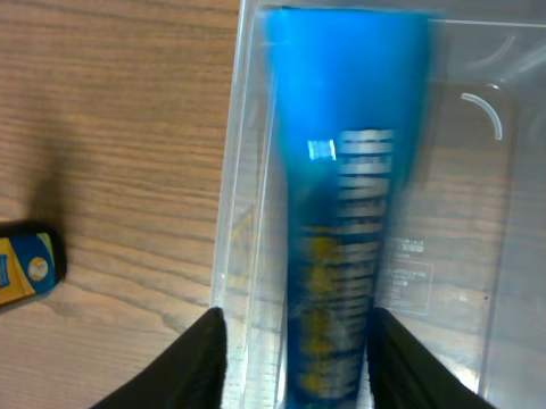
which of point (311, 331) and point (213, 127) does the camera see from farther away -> point (213, 127)
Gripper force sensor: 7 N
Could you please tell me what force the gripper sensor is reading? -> The gripper force sensor reads 7 N.
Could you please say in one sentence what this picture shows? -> It shows a dark two-fingered gripper at a long blue item over a clear plastic container on a wood-grain surface.
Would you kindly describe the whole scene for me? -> A blurry, long blue item with pale and yellow markings is above or inside a clear plastic container, with two dark gripper fingers at the bottom of the view. The container rests on a brown wood-grain surface. A small dark item with yellow and blue on it is at the left edge.
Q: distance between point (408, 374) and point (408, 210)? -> 6.0 inches
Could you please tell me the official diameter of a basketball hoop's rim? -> 18 inches (about 46 cm)
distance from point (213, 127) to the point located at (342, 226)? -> 6.3 inches
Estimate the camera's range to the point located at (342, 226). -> 3.3 inches
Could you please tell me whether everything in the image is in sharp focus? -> No, parts are blurry.
